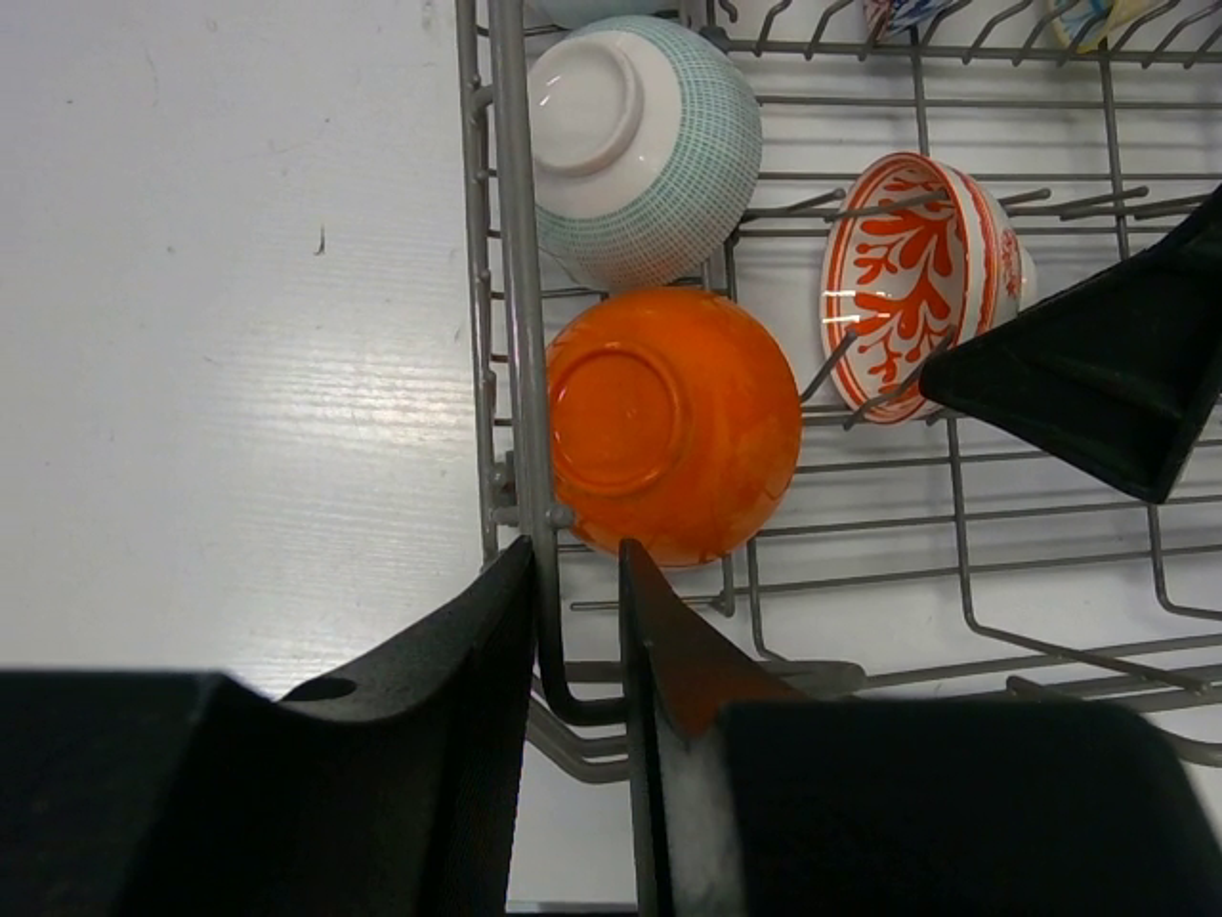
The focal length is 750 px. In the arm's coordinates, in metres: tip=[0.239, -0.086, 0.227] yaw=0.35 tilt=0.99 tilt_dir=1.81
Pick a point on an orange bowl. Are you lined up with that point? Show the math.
Orange bowl: at (669, 423)
Spot straight below the gripper: (523, 543)
Gap right in the picture ≈ 0.042 m
Gap up in the picture ≈ 0.042 m
Picture right, in the arm's axes = (cos(yaw), sin(yaw)) = (cos(0.35), sin(0.35)) = (0.939, 0.343)
Picture up, in the arm's axes = (-sin(yaw), cos(yaw)) = (-0.343, 0.939)
Move = gap right × picture right + gap up × picture up = 0.042 × (0.939, 0.343) + 0.042 × (-0.343, 0.939) = (0.025, 0.054) m
Goal = tip + move = (0.239, -0.086) + (0.025, 0.054) = (0.264, -0.032) m
Distance to move = √(0.025² + 0.054²) = 0.060 m
Lined up (within 0.02 m)? 0.060 ≥ 0.02, so no
